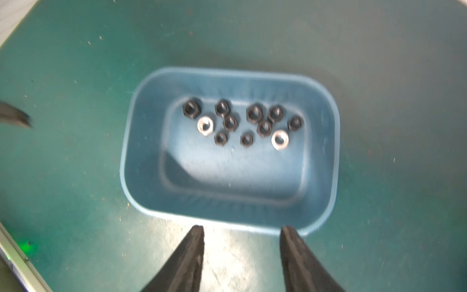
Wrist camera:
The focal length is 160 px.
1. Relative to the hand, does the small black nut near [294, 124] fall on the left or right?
My answer: right.
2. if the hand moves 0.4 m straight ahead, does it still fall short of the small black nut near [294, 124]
no
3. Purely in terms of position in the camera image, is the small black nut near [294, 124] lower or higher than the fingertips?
In the camera image, the small black nut near [294, 124] appears higher than the fingertips.
